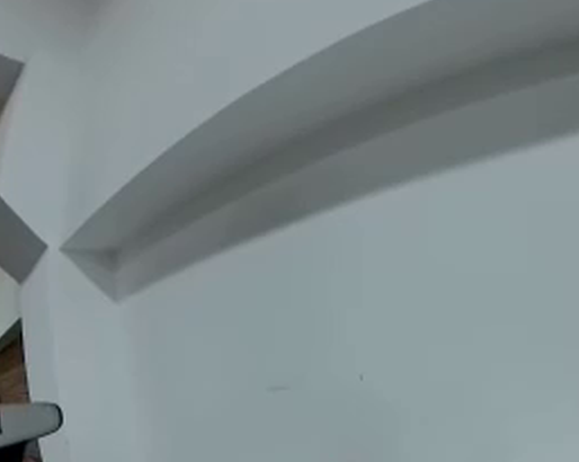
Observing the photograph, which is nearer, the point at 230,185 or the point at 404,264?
the point at 404,264

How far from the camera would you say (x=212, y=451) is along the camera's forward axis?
67.3cm

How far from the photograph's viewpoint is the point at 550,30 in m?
0.396

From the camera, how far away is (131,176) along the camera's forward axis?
716 millimetres

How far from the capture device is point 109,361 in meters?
0.932

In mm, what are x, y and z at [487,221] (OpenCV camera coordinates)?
(278, -22, 435)

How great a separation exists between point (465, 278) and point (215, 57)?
565 mm

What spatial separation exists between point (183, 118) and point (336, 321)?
44.8 cm

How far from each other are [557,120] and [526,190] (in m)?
0.123

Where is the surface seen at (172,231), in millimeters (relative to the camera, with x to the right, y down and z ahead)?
(-297, -5, 892)

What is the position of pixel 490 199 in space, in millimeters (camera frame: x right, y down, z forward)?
(284, -56, 440)

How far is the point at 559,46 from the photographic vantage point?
0.415 metres

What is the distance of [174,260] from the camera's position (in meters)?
0.862

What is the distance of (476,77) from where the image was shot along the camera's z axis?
49.4cm

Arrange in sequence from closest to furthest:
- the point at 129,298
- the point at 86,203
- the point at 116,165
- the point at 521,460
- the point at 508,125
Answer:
the point at 521,460 < the point at 508,125 < the point at 116,165 < the point at 86,203 < the point at 129,298

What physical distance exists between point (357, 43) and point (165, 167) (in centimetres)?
43.1

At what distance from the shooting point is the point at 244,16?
0.597 meters

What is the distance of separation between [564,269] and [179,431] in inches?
34.62

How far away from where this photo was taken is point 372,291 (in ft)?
1.711

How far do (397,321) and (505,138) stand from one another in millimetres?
327

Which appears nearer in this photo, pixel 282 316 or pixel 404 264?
pixel 404 264

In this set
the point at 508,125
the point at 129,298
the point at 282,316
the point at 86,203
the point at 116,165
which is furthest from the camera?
the point at 129,298

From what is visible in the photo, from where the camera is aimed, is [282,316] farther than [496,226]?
Yes
